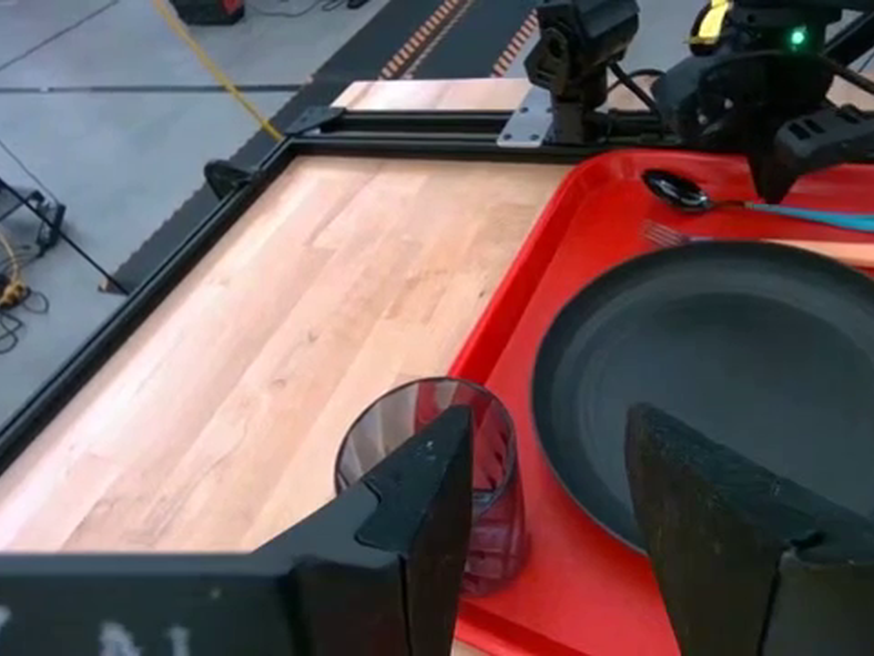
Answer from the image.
Side of the cup with respect to the end effector: left or right?

left

How far in front of the end effector tip, along its axis, is the cup? No need to be exact.

188 mm

